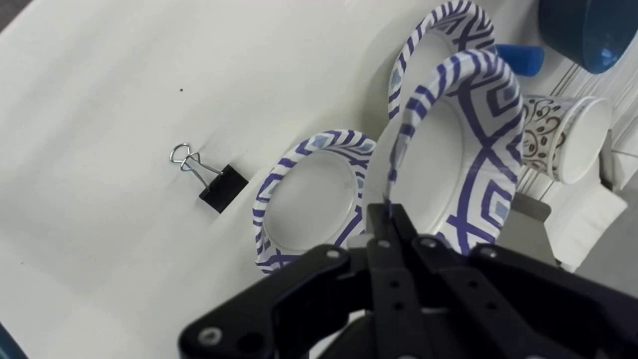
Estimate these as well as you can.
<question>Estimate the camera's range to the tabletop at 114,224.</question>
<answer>24.9 centimeters.</answer>
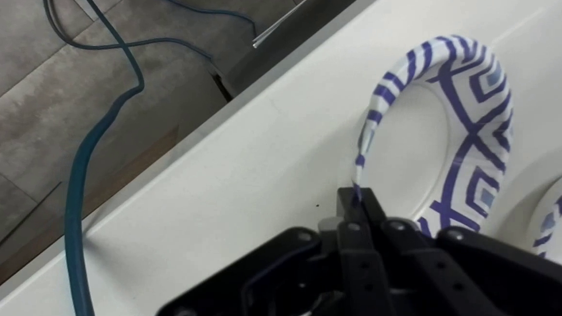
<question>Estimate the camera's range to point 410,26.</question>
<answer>21.2 centimeters.</answer>
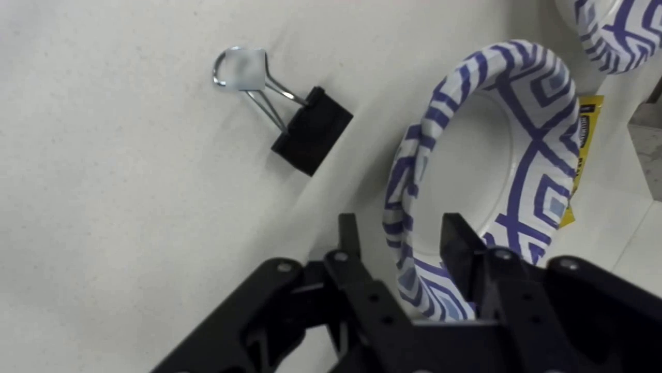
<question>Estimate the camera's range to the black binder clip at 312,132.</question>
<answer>16.0 centimeters.</answer>
